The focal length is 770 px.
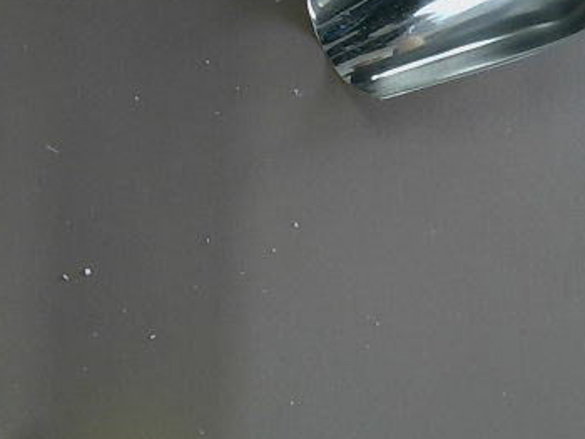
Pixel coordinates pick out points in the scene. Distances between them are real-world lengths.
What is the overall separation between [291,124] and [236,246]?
0.210 feet

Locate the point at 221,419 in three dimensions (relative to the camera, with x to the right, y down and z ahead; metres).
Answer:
(-0.034, 0.097, 0.386)

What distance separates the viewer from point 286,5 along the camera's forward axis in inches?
14.07

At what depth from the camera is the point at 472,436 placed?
0.376 m

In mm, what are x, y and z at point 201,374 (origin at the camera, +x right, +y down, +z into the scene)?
(-44, 75, 384)

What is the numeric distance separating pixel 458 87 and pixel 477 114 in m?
0.015

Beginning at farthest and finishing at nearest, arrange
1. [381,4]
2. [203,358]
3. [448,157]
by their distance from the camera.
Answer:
[203,358] → [448,157] → [381,4]

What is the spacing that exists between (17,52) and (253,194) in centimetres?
12.9

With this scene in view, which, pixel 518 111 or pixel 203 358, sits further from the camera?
pixel 203 358

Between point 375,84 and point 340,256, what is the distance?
0.084m

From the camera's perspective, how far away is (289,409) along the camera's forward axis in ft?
1.255

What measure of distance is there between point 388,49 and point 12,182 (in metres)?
0.189

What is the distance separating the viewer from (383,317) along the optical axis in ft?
1.222

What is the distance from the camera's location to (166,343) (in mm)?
384

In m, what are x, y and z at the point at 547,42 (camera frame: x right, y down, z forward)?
(0.110, -0.077, 0.324)

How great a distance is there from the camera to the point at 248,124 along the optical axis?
36.6cm

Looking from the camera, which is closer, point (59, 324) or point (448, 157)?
point (448, 157)

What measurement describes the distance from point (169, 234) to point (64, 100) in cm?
8.0

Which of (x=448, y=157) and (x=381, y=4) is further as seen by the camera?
(x=448, y=157)

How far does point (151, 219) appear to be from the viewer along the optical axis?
0.376 meters

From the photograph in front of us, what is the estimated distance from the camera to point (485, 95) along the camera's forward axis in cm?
35.4

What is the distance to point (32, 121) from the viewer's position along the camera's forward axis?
1.230ft

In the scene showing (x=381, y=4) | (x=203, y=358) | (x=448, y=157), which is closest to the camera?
(x=381, y=4)
